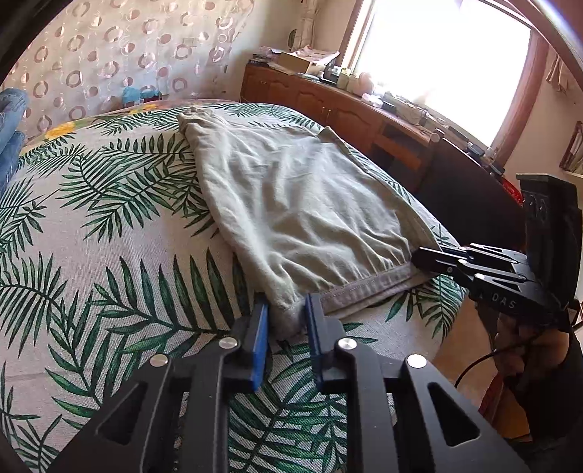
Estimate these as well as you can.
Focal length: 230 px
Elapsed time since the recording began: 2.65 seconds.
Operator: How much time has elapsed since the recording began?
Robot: The elapsed time is 2.65 seconds.
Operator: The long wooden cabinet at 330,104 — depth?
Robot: 1.293 metres
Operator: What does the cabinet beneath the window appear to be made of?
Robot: Dark brown wood
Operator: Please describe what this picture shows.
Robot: A black gripper reaches over a bed with a leaf-patterned cover on which a piece of plain cloth is spread, with a wooden cabinet and a bright window in the background.
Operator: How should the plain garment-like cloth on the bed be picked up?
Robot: It should be grasped gently by an edge and lifted slowly so that it does not bunch up.
